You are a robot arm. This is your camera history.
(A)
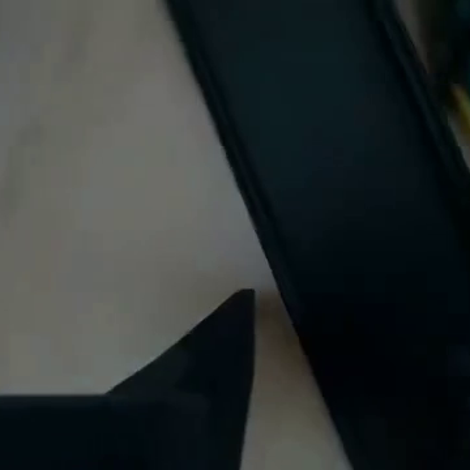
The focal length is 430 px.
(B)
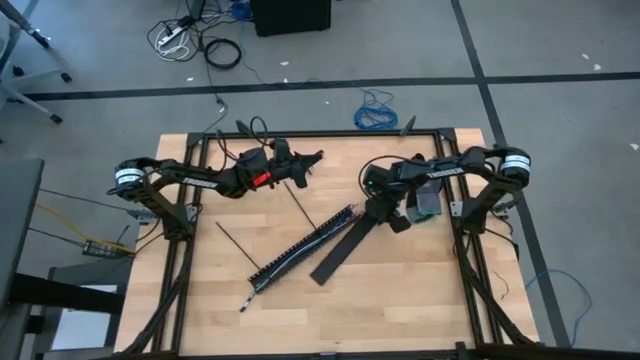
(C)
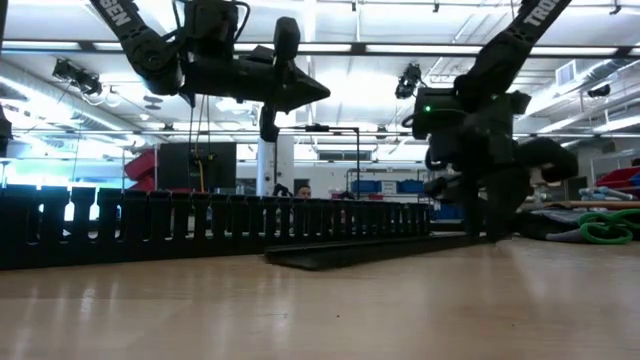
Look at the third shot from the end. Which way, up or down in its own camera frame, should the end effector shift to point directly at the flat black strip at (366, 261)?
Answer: up
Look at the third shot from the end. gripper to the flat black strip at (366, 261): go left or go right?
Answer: right
